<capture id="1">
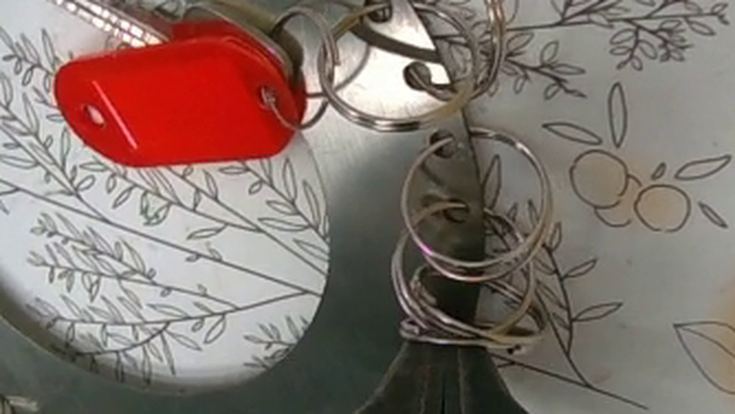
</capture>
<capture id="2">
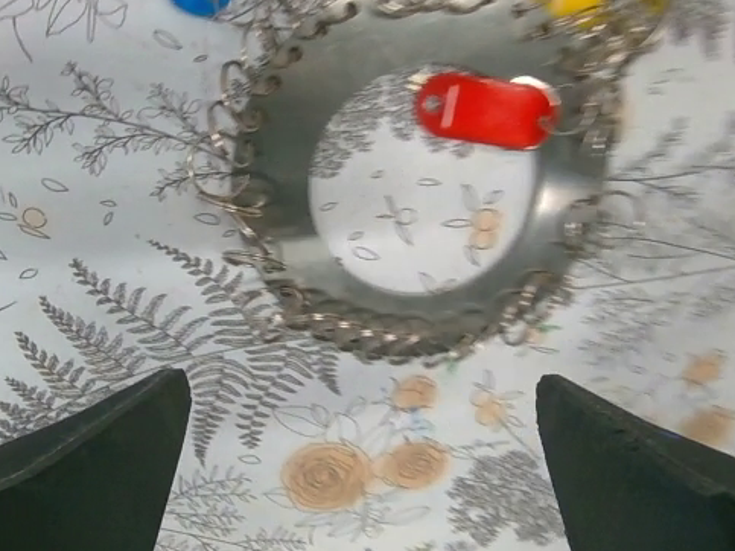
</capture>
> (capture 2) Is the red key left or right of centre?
right
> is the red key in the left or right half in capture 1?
left
